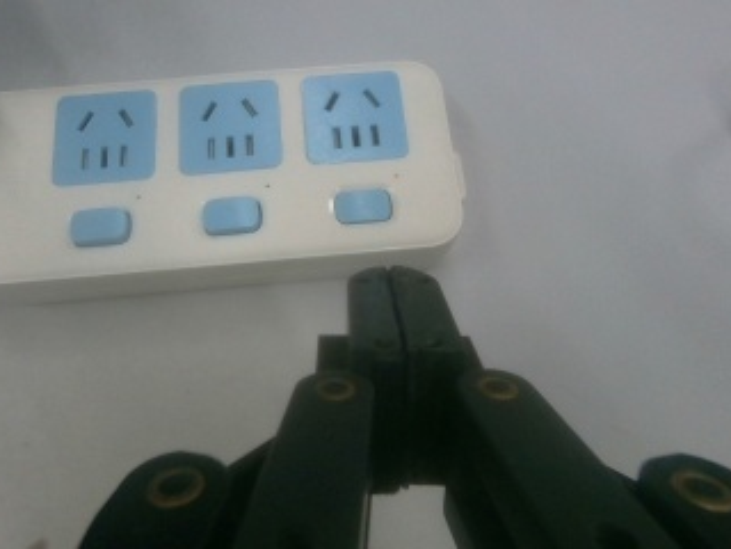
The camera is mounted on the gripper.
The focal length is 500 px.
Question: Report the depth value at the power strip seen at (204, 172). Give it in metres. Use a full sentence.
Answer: From the lens, the power strip seen at (204, 172) is about 0.160m away.

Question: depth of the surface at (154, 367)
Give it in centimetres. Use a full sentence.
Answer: In this image, the depth of the surface at (154, 367) is roughly 17.2cm.

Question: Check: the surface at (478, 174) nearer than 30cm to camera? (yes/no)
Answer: Yes

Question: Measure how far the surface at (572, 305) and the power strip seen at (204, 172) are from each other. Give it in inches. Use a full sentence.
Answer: The power strip seen at (204, 172) lies at a distance from the surface at (572, 305) of about 5.4in.

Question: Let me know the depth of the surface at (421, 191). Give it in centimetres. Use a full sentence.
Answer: Looking through the camera, the surface at (421, 191) is about 16.3cm away.

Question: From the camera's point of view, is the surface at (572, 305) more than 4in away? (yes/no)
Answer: Yes

